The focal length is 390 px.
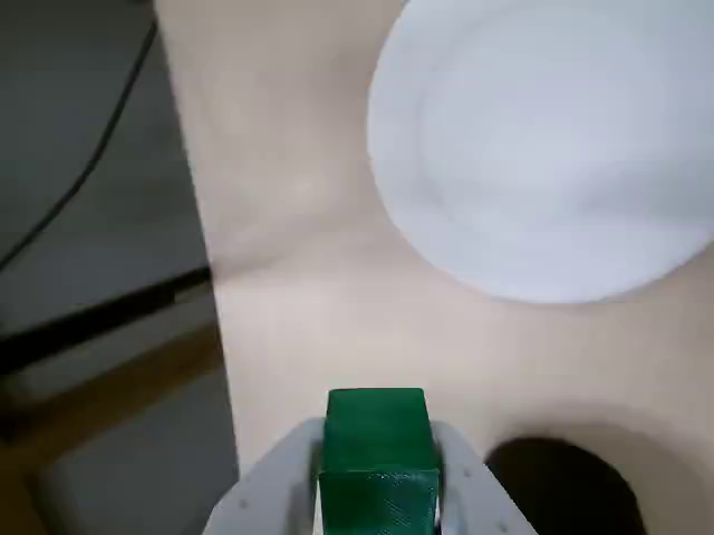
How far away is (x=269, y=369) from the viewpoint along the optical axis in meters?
0.412

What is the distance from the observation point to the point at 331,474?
0.091m

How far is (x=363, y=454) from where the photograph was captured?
0.095 meters

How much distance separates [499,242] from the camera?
0.771 feet

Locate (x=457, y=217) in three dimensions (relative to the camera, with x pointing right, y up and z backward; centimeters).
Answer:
(8.3, 4.7, -24.3)

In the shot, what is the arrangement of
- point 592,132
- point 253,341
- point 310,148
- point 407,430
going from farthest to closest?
point 253,341, point 310,148, point 592,132, point 407,430

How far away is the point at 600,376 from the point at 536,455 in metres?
0.066

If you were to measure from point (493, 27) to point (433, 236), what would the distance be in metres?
0.114

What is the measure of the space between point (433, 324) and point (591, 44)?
0.182m

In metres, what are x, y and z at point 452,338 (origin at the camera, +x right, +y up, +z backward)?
(0.092, -0.033, -0.282)

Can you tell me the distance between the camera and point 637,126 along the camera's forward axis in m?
0.180

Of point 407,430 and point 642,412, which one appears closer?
point 407,430

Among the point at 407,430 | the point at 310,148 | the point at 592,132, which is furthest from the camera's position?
the point at 310,148

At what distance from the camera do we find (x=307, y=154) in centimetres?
29.5

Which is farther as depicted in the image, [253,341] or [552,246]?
[253,341]

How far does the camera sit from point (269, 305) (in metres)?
0.380

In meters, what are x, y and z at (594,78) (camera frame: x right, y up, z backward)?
(0.126, 0.101, -0.181)

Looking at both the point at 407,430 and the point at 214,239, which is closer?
the point at 407,430

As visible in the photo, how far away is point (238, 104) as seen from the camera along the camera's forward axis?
312mm

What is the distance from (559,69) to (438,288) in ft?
0.457

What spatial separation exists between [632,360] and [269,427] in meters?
0.347

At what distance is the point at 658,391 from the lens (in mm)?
225

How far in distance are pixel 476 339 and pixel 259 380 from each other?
0.809 ft
